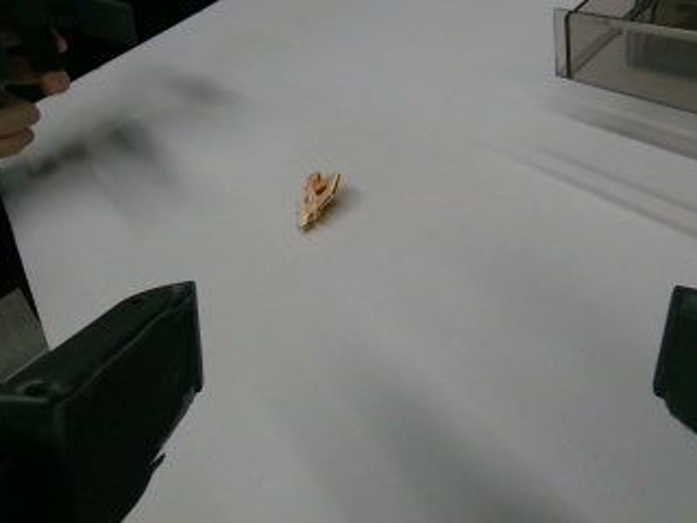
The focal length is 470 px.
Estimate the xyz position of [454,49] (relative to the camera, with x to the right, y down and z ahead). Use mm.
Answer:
(69, -139, 305)

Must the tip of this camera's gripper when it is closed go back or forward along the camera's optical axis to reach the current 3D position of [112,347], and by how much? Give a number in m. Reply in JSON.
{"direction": "back", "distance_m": 0.049}

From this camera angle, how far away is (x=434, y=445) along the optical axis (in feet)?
0.504

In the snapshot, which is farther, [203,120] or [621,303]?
[203,120]

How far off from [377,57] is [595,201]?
201 mm

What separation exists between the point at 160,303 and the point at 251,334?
0.457 feet

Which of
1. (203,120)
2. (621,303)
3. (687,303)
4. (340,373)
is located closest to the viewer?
(687,303)

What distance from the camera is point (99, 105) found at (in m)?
0.454

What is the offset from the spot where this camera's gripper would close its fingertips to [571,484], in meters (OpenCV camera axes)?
(0.049, 0.056, 0.021)

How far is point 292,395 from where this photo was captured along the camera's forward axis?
18.5 centimetres

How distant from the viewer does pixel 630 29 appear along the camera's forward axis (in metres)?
0.163

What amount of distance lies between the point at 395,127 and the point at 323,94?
7.8 centimetres

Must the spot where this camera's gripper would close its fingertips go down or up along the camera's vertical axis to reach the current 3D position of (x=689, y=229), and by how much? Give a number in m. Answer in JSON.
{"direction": "up", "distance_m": 0.020}

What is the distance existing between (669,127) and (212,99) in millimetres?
315

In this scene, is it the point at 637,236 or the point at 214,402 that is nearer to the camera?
the point at 637,236

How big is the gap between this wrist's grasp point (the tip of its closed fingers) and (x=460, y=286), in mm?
82

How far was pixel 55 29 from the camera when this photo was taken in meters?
0.327

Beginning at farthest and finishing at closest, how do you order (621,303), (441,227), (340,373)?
(441,227) → (340,373) → (621,303)

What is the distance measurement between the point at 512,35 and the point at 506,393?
0.235 metres

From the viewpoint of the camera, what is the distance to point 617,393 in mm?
143

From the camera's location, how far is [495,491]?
0.139 meters

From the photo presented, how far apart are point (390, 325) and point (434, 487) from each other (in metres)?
0.063

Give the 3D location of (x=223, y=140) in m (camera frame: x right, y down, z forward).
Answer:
(-0.086, -0.083, 0.331)

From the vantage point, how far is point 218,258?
253mm

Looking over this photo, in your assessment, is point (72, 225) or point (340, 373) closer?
point (340, 373)

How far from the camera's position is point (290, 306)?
0.703 ft

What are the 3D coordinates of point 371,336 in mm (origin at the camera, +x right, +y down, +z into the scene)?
(9, 30, 189)
